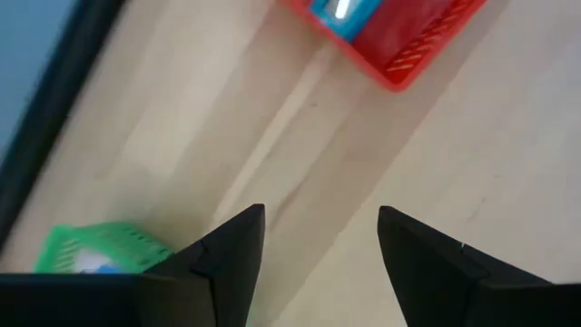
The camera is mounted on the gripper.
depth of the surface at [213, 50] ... 22.6cm
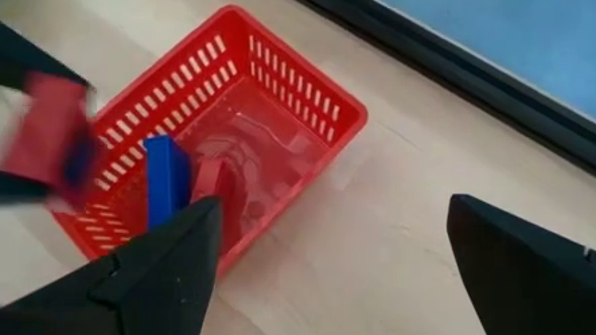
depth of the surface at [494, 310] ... 8.8cm
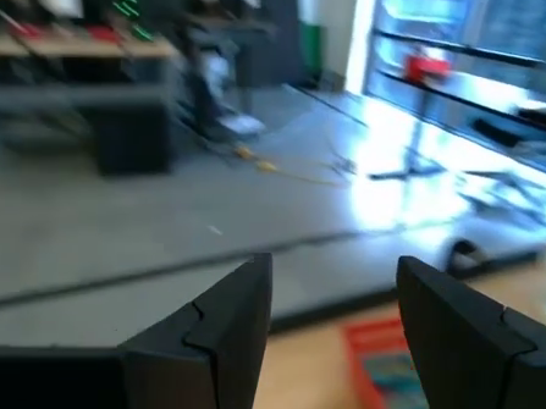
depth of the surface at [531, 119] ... 178.4cm
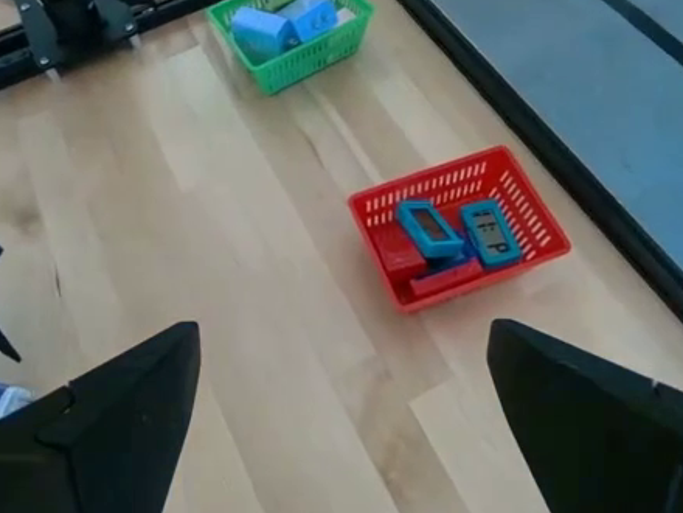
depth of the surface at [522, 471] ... 39.8cm
